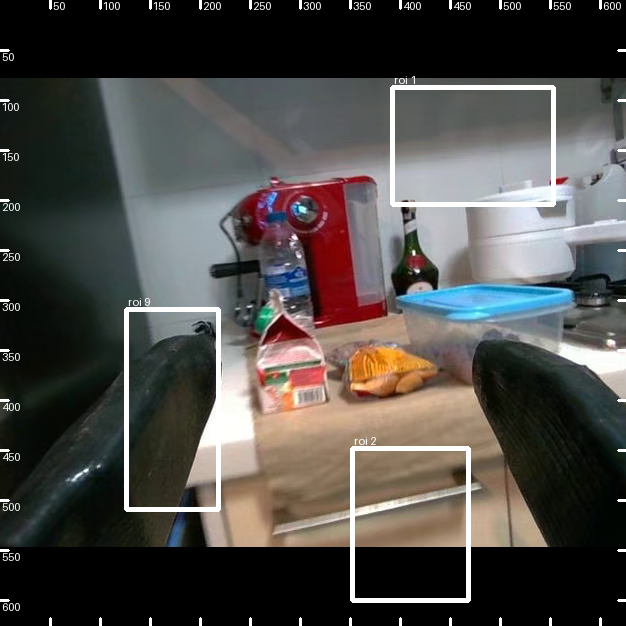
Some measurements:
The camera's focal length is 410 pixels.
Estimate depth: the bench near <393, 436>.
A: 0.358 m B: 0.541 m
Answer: A: 0.358 m
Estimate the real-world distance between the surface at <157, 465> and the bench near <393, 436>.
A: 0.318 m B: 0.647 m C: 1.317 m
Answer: A: 0.318 m
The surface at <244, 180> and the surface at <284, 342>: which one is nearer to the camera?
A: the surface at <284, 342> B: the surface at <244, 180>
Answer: A: the surface at <284, 342>
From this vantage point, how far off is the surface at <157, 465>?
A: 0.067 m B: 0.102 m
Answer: A: 0.067 m
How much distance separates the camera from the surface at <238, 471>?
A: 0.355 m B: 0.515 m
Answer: A: 0.355 m
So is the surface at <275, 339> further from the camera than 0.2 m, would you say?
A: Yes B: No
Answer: A: Yes
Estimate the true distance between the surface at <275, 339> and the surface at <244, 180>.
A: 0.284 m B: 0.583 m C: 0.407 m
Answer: B: 0.583 m
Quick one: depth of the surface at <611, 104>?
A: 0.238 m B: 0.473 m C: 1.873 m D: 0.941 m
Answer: D: 0.941 m
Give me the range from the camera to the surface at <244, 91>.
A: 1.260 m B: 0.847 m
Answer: B: 0.847 m
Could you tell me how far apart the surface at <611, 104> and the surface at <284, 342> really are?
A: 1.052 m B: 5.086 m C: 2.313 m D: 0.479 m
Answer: A: 1.052 m
